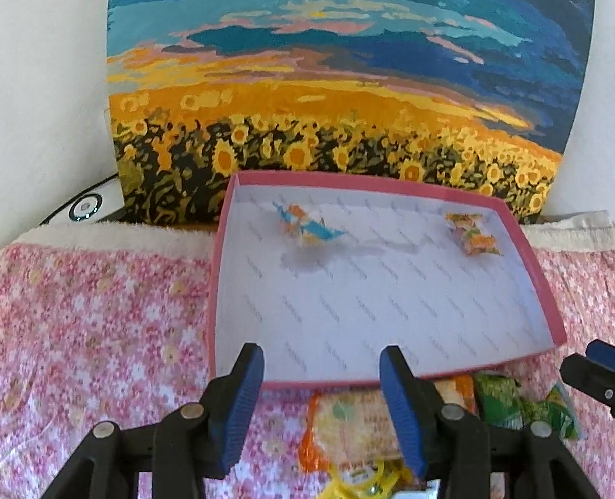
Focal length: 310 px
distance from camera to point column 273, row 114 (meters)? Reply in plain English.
Looking through the camera, point column 273, row 114 is about 0.232 m away.

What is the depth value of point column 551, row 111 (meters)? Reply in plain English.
Point column 551, row 111 is at a depth of 0.240 m.

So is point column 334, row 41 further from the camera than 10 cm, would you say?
yes

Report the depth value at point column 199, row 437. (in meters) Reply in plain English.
Seen from the camera, point column 199, row 437 lies at a depth of 0.066 m.

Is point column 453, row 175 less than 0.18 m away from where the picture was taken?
no

